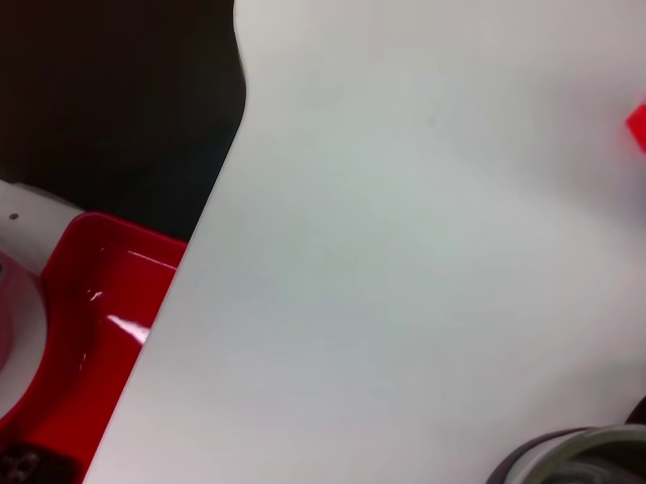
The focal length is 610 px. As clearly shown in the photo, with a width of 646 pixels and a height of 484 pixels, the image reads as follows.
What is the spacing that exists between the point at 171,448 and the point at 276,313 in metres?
0.058

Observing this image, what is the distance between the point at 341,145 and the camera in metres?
0.247

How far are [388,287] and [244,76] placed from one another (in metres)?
0.107

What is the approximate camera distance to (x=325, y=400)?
216 mm

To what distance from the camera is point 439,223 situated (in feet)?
0.781

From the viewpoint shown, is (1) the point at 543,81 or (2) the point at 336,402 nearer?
(2) the point at 336,402

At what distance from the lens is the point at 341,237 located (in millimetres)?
235

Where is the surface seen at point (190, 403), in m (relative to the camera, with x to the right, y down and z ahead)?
(-0.048, 0.055, 0.214)

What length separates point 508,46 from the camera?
0.264 m

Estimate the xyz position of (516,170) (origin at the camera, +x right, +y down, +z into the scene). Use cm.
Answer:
(7.5, -3.0, 24.6)

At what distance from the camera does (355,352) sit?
0.222m

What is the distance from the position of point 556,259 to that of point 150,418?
16.0 centimetres

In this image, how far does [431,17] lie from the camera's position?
26.8cm

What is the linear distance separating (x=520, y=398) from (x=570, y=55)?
0.484 ft

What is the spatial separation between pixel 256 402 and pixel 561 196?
0.467 ft

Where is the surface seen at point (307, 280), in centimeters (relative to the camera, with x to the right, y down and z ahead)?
(-0.8, 1.4, 22.9)

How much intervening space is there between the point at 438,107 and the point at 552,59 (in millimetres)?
55

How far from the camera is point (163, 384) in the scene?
0.215m

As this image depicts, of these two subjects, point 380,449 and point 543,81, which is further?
point 543,81

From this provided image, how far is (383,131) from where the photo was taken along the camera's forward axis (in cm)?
24.9
